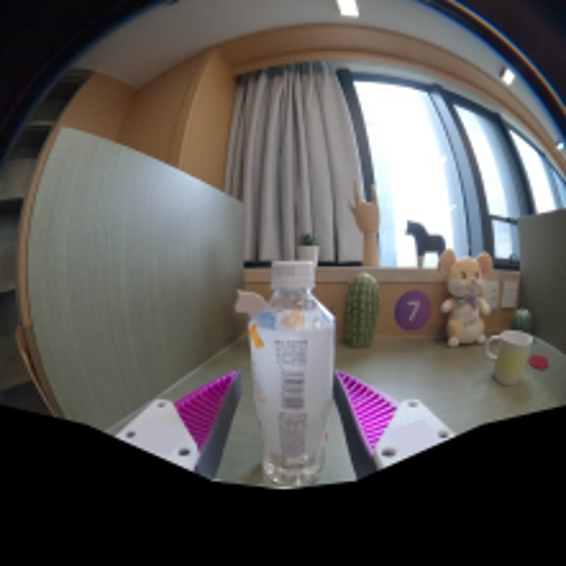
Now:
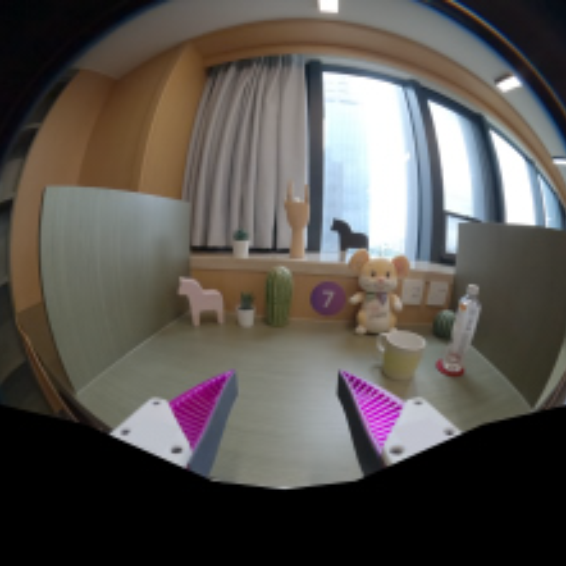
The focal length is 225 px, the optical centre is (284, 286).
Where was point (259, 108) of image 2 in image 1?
[301, 114]
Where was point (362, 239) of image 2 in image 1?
[439, 241]
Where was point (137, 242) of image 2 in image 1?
[181, 237]
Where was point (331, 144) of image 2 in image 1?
[375, 152]
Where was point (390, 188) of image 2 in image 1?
[438, 195]
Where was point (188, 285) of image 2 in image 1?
[248, 299]
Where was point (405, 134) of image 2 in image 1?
[441, 139]
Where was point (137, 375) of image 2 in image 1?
hidden
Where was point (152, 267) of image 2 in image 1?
[201, 275]
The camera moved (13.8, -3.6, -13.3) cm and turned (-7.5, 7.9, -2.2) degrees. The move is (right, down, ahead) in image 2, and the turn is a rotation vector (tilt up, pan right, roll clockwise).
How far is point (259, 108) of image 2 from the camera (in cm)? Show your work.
Match in image 1: (301, 114)
Lens distortion: too large to triangulate
Estimated depth ≈ 88.3 cm
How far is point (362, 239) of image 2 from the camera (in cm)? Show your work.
Match in image 1: (439, 241)
Lens distortion: too large to triangulate
Estimated depth ≈ 74.0 cm
